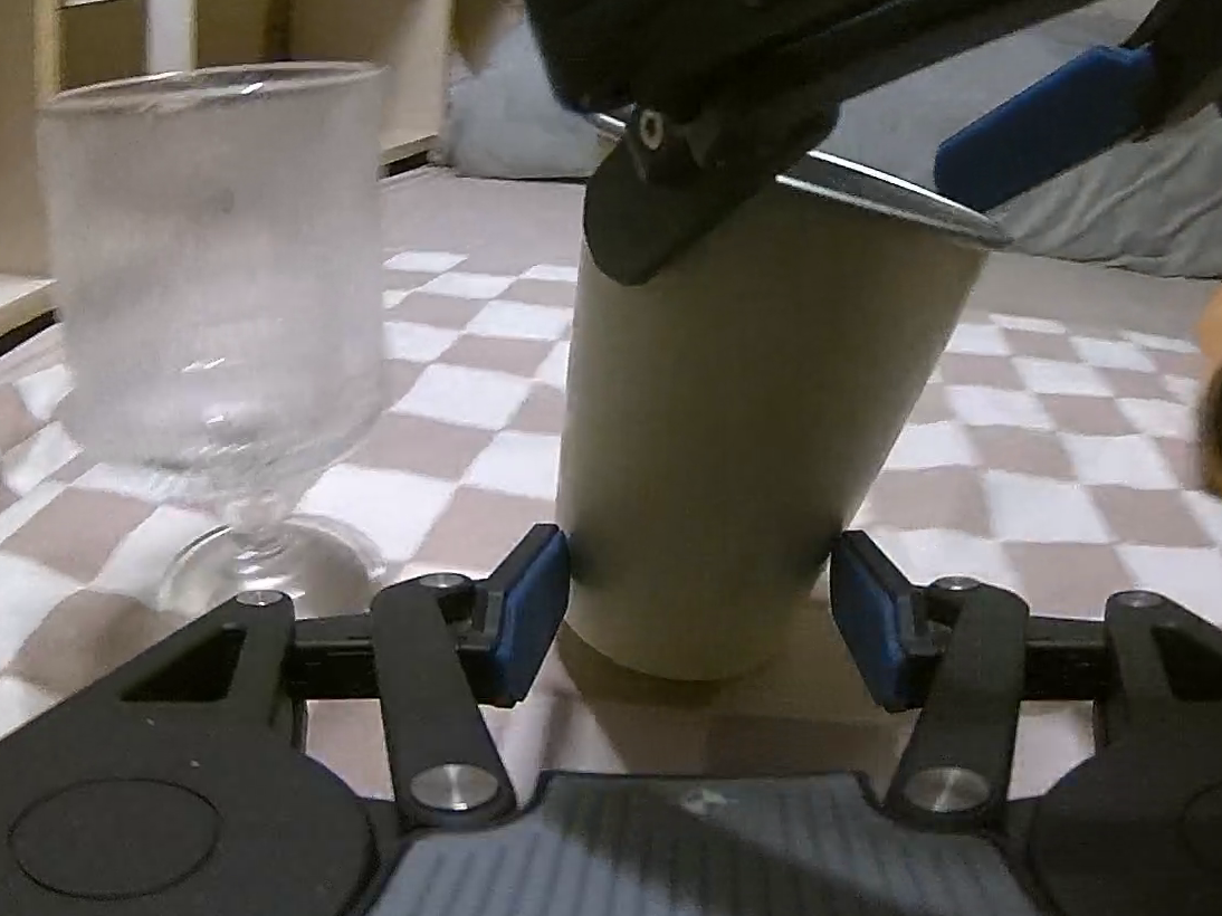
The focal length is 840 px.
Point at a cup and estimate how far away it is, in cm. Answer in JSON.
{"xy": [743, 394], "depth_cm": 11.3}
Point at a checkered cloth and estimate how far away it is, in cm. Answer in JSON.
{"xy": [17, 597], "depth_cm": 15.4}
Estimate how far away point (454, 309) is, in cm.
36.4
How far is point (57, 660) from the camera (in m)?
0.141
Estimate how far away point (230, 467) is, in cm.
13.8
